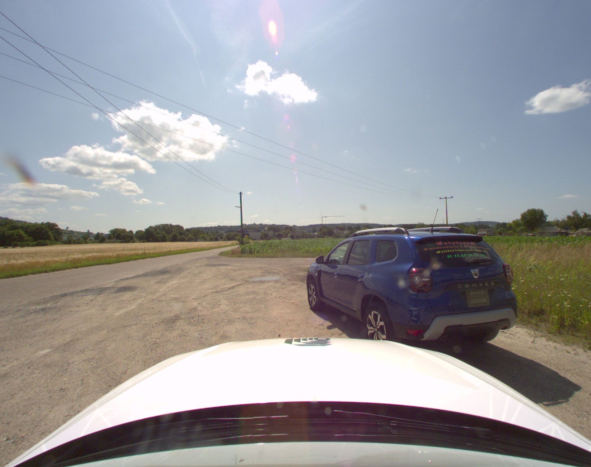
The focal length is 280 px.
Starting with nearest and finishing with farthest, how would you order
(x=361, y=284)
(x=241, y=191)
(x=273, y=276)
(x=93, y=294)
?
(x=361, y=284)
(x=93, y=294)
(x=273, y=276)
(x=241, y=191)

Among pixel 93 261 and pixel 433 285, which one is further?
pixel 93 261

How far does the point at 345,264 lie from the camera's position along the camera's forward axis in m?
4.74

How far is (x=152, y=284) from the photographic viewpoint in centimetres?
988

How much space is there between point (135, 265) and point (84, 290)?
8686 mm

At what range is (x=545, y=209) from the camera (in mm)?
67801

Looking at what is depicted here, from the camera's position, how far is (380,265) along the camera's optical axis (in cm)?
367

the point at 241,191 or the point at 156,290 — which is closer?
the point at 156,290

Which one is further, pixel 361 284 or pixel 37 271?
pixel 37 271

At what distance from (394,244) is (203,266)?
1434 cm

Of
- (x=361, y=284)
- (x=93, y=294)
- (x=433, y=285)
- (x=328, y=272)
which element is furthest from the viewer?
(x=93, y=294)

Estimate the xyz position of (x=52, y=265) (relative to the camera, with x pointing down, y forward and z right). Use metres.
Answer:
(1.66, 15.23, -12.85)

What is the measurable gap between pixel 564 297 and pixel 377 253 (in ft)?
13.1

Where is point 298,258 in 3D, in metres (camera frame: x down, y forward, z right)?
(1.72, 19.83, 0.27)

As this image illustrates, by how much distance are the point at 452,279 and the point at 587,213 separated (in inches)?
3381

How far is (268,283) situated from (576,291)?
25.2 ft

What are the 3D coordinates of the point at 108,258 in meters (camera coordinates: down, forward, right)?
(1.81, 20.83, -13.60)

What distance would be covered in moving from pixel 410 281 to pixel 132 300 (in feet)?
23.3

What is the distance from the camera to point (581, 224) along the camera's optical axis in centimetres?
6023

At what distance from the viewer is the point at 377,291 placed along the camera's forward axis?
349cm

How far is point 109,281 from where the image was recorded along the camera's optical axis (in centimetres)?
1122

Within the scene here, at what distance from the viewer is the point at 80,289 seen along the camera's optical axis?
30.6ft

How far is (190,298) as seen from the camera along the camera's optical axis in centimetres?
775
